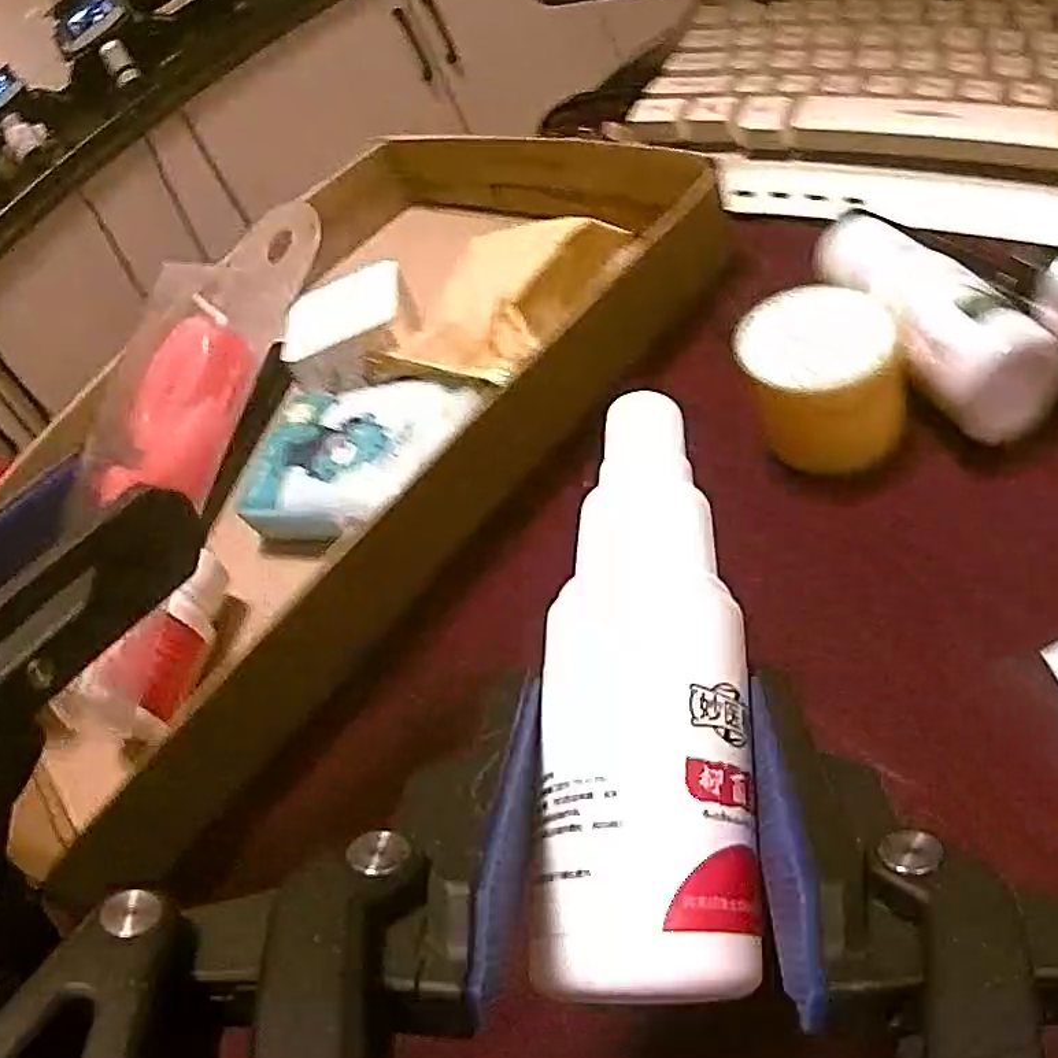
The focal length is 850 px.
Across, is the labelled white bottle seen at (x=648, y=833) bigger than 0.45 inches? (Y/N)
=> Y.
